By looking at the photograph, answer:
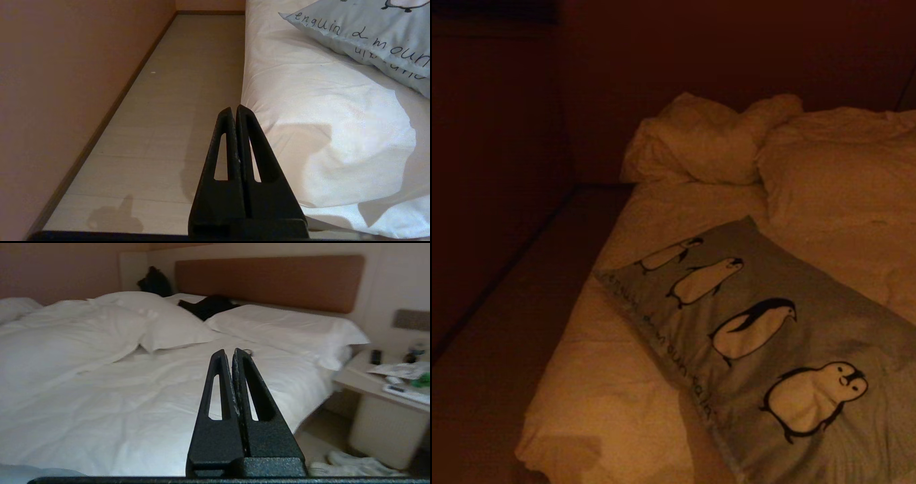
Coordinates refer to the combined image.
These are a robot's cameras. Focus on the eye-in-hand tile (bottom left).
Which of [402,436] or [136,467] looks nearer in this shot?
[136,467]

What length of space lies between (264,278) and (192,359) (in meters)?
0.818

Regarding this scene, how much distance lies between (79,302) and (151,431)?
117.3 centimetres

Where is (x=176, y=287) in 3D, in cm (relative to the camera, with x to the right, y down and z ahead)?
(-39.2, -76.4, 214.0)

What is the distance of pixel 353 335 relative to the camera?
1098mm

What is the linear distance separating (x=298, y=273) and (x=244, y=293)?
42.0 cm

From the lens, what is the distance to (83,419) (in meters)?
0.667

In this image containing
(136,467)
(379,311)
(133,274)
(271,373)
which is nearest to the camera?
(136,467)

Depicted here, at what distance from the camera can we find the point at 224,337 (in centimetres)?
127.8

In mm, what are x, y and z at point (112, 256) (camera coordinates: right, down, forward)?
(-1049, -1096, 2169)

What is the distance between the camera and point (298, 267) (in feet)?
4.155

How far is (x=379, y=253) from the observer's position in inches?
39.32

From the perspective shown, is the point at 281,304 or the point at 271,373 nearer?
the point at 271,373

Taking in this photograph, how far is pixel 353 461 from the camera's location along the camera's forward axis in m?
1.097

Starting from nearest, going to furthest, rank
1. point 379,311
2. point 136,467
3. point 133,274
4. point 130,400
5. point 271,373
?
1. point 136,467
2. point 130,400
3. point 271,373
4. point 379,311
5. point 133,274

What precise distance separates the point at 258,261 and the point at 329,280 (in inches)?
19.12

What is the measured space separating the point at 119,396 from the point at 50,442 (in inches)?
9.29

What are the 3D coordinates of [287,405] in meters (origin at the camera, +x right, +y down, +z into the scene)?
(0.265, 0.153, 0.798)

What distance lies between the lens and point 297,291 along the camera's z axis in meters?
1.315

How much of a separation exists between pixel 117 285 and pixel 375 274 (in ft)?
7.401

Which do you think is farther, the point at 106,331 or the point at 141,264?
the point at 141,264

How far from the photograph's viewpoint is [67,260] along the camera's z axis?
1.930 metres

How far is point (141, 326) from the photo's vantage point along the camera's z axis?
1.091 m
